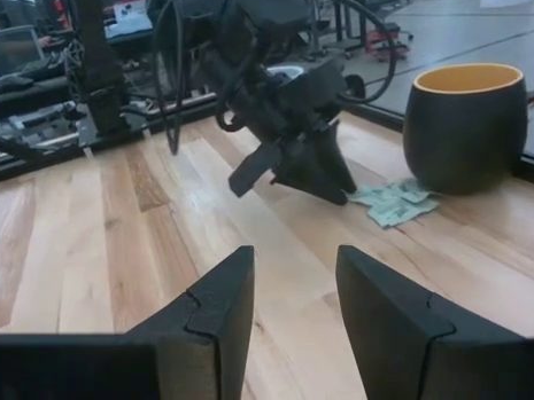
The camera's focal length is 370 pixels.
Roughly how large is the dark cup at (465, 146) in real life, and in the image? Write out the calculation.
True span ≈ 12.7 cm
Opposite edges: (465, 64), (465, 193)
Span in the image = 193 - 64 = 129 px
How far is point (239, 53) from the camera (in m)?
0.334
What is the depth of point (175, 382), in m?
0.039
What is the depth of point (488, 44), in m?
3.513
